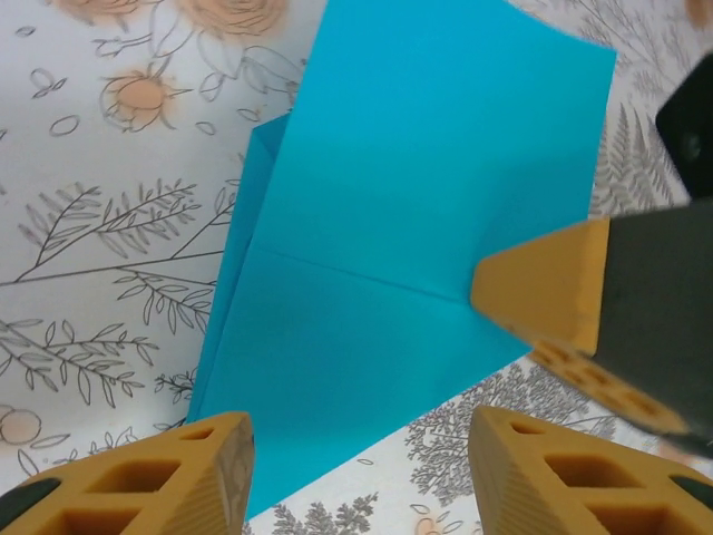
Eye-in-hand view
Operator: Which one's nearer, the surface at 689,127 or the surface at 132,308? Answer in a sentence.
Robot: It looks like the surface at 132,308 is nearer.
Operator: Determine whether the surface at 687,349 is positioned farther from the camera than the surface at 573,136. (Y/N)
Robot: N.
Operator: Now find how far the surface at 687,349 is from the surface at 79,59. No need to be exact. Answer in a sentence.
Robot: The distance is about 0.18 m.
